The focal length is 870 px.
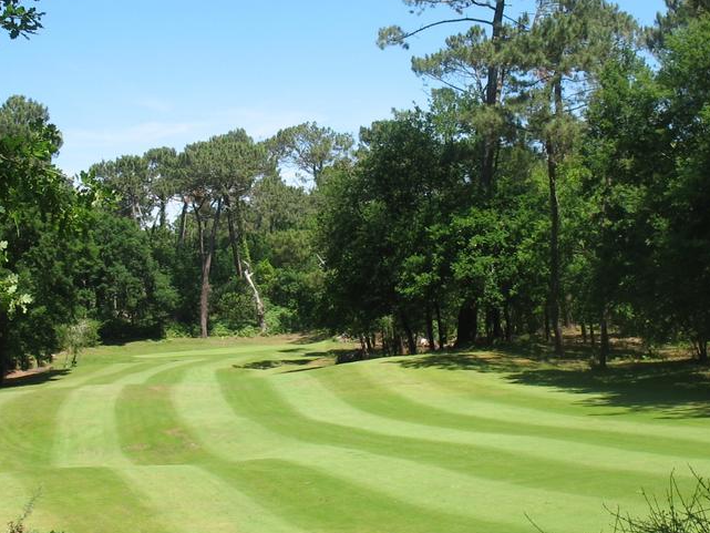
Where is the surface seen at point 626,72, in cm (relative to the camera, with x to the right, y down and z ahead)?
(988, -709, 3355)

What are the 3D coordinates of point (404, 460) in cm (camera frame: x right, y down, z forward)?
(107, 424, 1910)

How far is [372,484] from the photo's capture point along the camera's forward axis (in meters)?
17.1

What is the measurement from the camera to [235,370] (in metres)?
38.0

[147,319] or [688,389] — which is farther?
[147,319]

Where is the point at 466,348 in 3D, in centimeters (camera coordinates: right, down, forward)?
(509, 381, 4086)

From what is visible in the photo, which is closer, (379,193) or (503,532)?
(503,532)

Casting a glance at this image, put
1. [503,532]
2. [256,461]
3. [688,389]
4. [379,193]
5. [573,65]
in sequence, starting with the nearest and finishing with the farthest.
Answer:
[503,532]
[256,461]
[688,389]
[573,65]
[379,193]

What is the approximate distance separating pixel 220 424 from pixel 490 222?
684 inches

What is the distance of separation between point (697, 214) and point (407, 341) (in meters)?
24.3

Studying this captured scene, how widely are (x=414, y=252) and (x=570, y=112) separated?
871cm

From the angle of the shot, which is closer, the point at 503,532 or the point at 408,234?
the point at 503,532

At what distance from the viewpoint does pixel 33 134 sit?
498 cm

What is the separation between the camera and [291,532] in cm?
1446

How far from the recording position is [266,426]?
2562cm

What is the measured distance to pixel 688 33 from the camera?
3056 centimetres

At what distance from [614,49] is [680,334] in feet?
37.4

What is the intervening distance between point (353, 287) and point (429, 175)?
6.29 m

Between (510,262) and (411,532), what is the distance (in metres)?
25.3

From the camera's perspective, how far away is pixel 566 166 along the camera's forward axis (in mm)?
44370

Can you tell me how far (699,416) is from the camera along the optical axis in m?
21.2

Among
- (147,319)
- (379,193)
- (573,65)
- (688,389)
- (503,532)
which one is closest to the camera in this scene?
(503,532)

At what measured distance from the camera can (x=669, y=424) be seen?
20203mm
